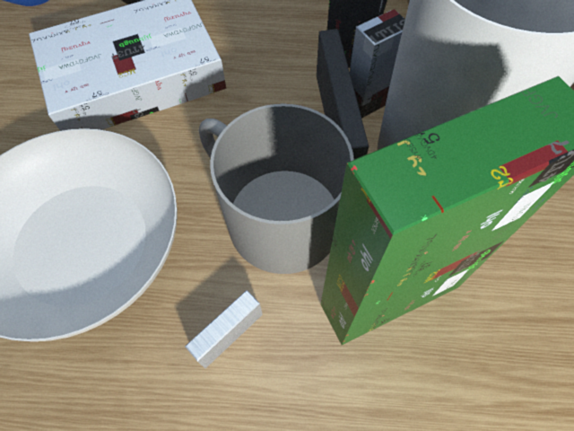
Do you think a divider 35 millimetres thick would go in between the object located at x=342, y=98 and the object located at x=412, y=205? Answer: yes
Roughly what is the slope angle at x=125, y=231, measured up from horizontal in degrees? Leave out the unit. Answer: 0
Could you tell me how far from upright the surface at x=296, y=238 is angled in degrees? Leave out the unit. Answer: 0
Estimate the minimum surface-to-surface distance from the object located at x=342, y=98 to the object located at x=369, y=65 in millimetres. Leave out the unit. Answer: 4
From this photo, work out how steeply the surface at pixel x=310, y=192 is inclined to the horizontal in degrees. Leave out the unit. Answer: 0
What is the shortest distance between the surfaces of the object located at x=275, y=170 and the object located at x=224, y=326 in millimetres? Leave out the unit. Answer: 25
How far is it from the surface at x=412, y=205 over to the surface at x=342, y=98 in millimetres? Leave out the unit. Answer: 206
